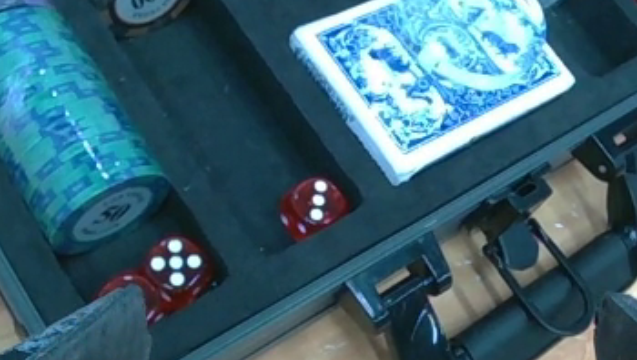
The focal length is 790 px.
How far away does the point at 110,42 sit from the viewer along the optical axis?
26.8cm

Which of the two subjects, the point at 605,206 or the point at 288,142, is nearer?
the point at 288,142

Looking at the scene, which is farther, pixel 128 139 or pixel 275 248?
pixel 275 248

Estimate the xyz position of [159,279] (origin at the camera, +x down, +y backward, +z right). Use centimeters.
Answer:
(3.0, -23.9, -4.7)

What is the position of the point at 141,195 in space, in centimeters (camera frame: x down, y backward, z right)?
(0.5, -24.2, -5.3)

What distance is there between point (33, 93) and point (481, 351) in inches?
6.68

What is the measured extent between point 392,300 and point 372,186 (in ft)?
0.127

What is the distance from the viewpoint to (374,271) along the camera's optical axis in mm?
251

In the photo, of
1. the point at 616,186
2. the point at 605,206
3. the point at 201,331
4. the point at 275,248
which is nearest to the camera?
the point at 201,331

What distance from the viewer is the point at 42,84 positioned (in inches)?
9.38

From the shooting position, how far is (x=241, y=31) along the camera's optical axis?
11.16 inches

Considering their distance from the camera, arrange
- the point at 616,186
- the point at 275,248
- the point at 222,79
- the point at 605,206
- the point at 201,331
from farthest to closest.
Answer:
the point at 605,206 > the point at 616,186 > the point at 222,79 > the point at 275,248 > the point at 201,331

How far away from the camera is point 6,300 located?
0.740 ft

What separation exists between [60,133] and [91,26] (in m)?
0.052

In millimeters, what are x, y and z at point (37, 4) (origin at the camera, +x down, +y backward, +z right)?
(-54, -254, -87)

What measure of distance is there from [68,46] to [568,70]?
18.4 centimetres

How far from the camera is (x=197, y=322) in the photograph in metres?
0.230

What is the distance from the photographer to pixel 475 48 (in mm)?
291

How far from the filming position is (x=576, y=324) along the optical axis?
11.55 inches

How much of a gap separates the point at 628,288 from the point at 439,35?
0.139 metres

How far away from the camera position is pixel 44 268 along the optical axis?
0.228m

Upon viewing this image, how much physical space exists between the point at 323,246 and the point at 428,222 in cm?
3.7

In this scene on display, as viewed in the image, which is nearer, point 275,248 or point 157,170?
point 157,170
